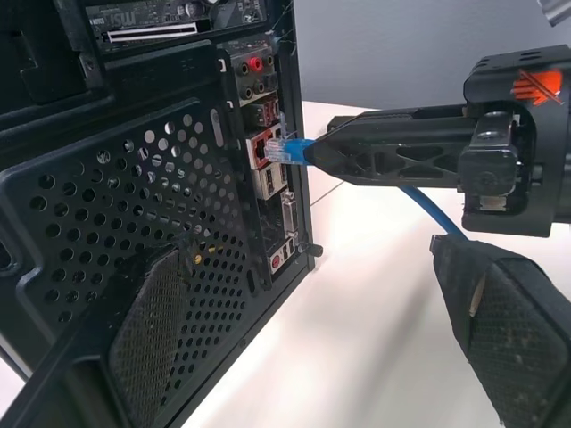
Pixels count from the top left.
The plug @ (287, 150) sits 18.3 cm from the camera.
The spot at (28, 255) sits 11.6 cm from the camera.
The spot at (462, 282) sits 8.3 cm from the camera.
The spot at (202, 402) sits 21.4 cm from the camera.
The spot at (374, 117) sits 15.5 cm from the camera.
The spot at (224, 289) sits 21.1 cm from the camera.
